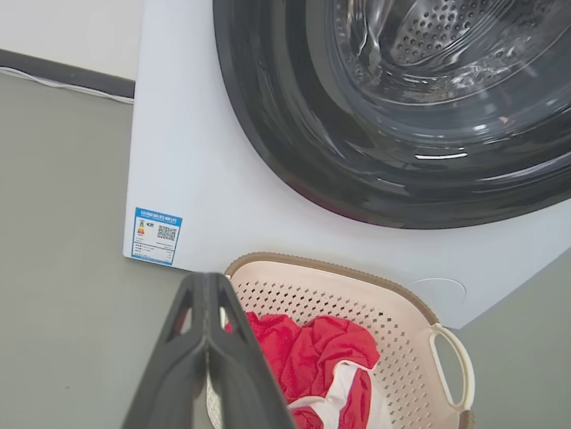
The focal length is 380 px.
Is distance camera to the point at 382,189 smaller than 13 inches? Reply YES or NO.
NO

Let me know the depth of the point at 58,141. Answer in inches.
27.7 inches

What's the length of the vector from the point at 382,189 to the point at 428,223 (inches)?
3.1 inches

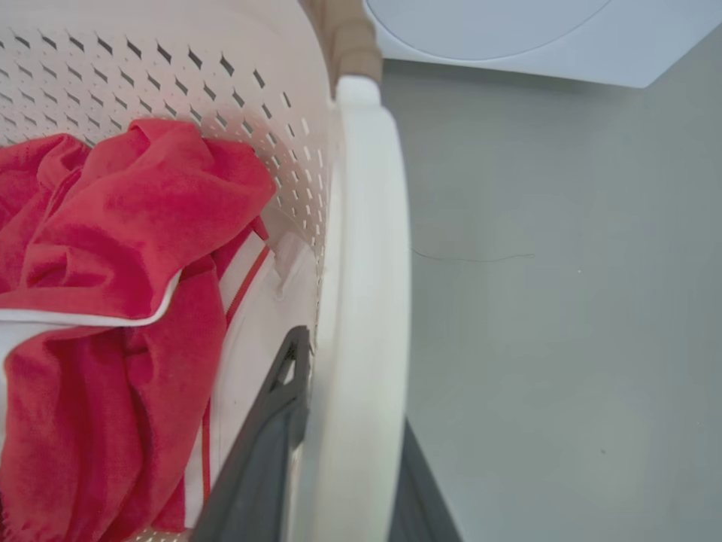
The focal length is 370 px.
Is distance camera to the point at 64,89 smaller than 13 inches? Reply YES or NO.
YES

Let me know the depth of the point at 486,198. Answer in inches.
8.3 inches

What's the length of the vector from the point at 182,427 to the point at 161,372 (inches)?
1.0 inches

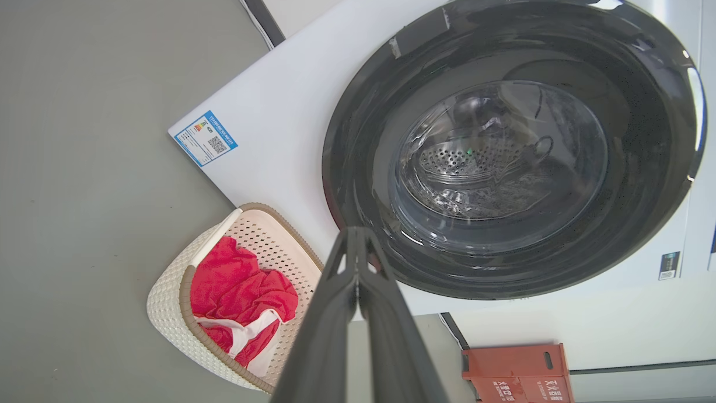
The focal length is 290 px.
Is distance camera to the point at 126,304 smaller than 27 inches? Reply YES or NO.
YES

Let me know the depth of the point at 47,40. Answer in inches.
15.0 inches

What's the length of the vector from the point at 632,83 to the point at 609,187 (inches)?
5.8 inches

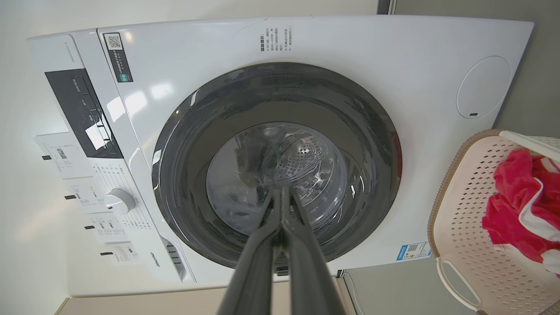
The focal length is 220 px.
Is distance camera to the point at 189,270 smaller than 30 inches? Reply YES or NO.
YES

Let me know the depth of the point at 140,54. Answer in inches.
12.1 inches

What's the length of the vector from the point at 287,113 to the point at 140,54 (inches)?
9.2 inches

